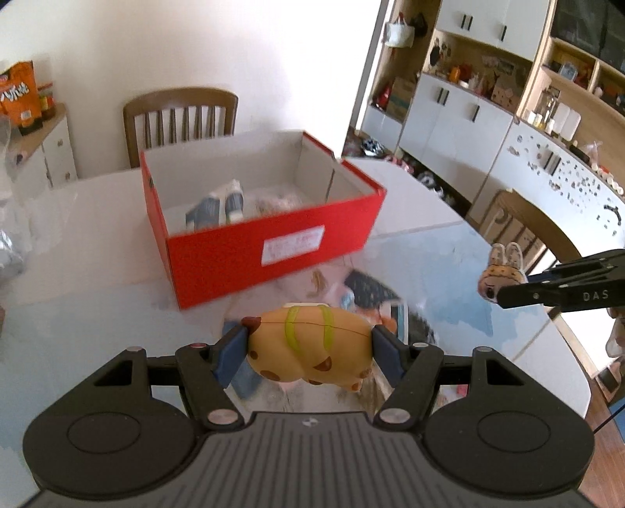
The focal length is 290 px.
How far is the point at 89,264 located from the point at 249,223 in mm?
252

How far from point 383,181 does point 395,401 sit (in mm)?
628

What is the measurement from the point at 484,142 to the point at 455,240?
183.0 cm

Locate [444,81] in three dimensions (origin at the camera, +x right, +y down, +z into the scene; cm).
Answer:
(113.1, -149.7, 191.6)

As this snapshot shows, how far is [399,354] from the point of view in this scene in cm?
10.2

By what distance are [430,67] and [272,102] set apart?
1904mm

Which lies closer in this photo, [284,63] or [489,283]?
[489,283]

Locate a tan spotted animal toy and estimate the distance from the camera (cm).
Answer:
[309, 352], 13.4 cm

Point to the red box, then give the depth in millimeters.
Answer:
(274, 250), 323 millimeters

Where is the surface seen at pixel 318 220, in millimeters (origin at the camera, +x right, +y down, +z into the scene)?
(10, -45, 328)

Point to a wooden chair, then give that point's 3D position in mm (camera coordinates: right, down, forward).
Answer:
(181, 99), at (-487, -616, 921)

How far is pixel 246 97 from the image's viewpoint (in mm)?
1062

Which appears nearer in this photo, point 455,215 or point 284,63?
point 455,215

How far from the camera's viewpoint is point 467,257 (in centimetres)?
49.4

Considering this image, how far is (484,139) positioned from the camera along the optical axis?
1.773 meters

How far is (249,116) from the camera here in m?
1.130

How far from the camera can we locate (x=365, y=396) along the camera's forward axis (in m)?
0.269

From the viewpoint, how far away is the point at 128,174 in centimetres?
48.5

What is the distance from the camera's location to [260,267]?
1.085 feet

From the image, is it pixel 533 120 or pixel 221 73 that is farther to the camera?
pixel 533 120
